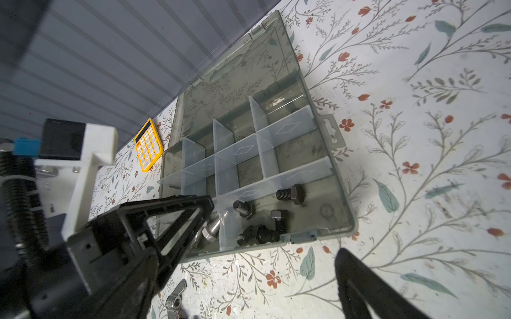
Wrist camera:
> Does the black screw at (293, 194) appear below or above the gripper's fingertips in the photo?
above
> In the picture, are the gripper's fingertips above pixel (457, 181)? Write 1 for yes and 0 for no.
0
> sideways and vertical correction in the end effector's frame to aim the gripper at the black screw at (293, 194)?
60 millimetres to the right / 51 millimetres down
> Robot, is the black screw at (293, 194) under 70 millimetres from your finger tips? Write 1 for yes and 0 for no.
0
